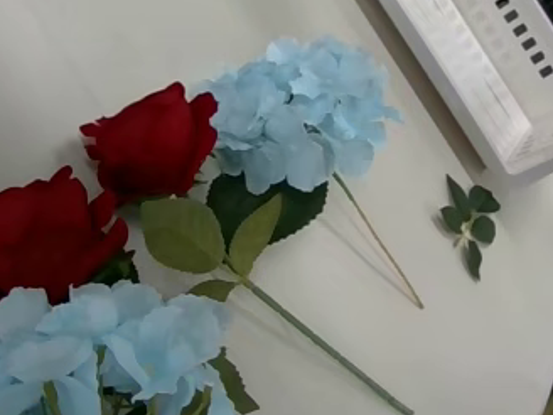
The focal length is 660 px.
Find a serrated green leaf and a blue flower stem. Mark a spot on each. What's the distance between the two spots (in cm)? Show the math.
Serrated green leaf: pixel (174, 231), depth ≈ 40.5 cm
Blue flower stem: pixel (351, 198), depth ≈ 61.7 cm
Difference across the image ≈ 11.1 cm
Depth difference = 61.7 − 40.5 = 21.2 cm
Total distance = √(difference across the image² + depth difference²) = √(11.1² + 21.2²) = 23.9 cm
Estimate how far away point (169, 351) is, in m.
0.281
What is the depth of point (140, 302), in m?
0.304
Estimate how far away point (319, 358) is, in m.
0.498
